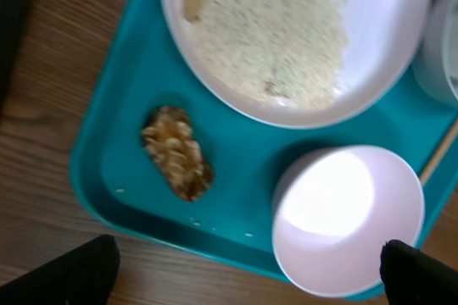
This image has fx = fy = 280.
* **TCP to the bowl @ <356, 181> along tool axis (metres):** 0.13
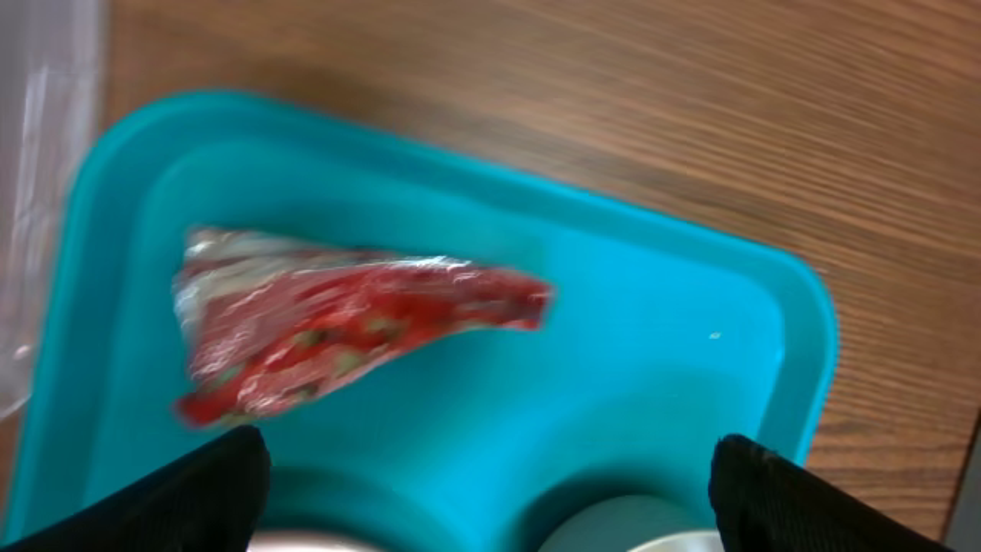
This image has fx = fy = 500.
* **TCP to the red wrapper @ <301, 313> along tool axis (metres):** 0.07
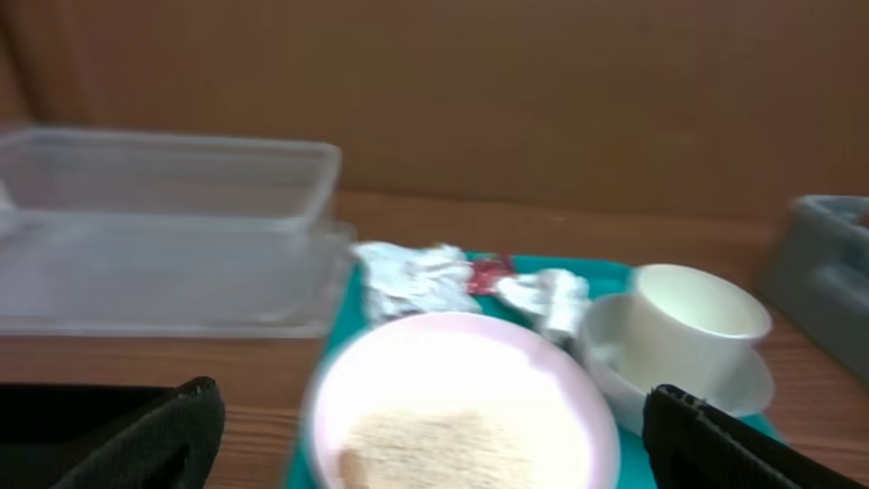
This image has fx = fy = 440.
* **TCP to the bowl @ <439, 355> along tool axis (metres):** 0.18
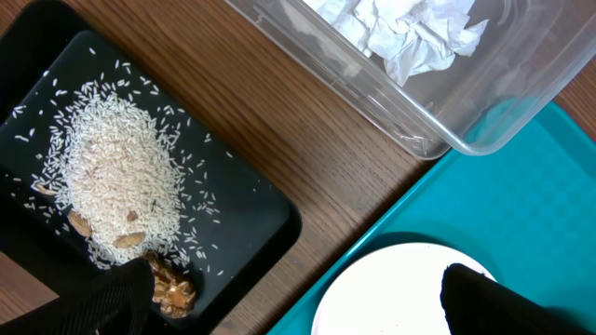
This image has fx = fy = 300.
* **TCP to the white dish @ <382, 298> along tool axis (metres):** 0.14
